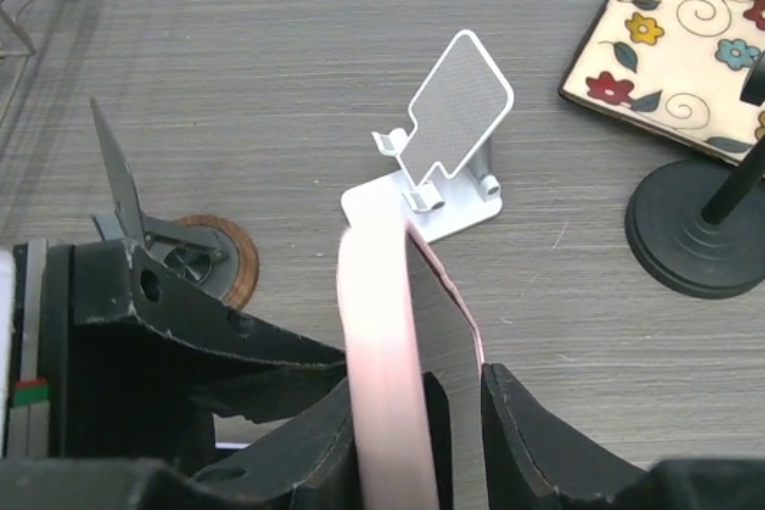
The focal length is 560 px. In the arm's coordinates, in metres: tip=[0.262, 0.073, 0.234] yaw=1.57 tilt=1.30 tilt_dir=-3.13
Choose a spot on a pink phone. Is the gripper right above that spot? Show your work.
Pink phone: at (414, 345)
Going straight down, the gripper lands at: (432, 376)
Offset right in the picture ≈ 0.000 m
Offset up in the picture ≈ -0.013 m (as if seen from straight overhead; perspective puts the point's pixel above the landing spot)
Picture right, in the arm's axes = (cos(yaw), sin(yaw)) = (cos(1.57), sin(1.57)) = (0.001, 1.000)
Picture up, in the arm's axes = (-sin(yaw), cos(yaw)) = (-1.000, 0.001)
Move = offset right · picture right + offset up · picture up = 0.000 · (0.001, 1.000) + (-0.013) · (-1.000, 0.001) = (0.013, 0.000) m
New position = tip + move = (0.262, 0.073) + (0.013, 0.000) = (0.275, 0.073) m
Distance to move = √(0.013² + 0.000²) = 0.013 m
Lined up (within 0.02 m)? 0.013 < 0.02, so yes
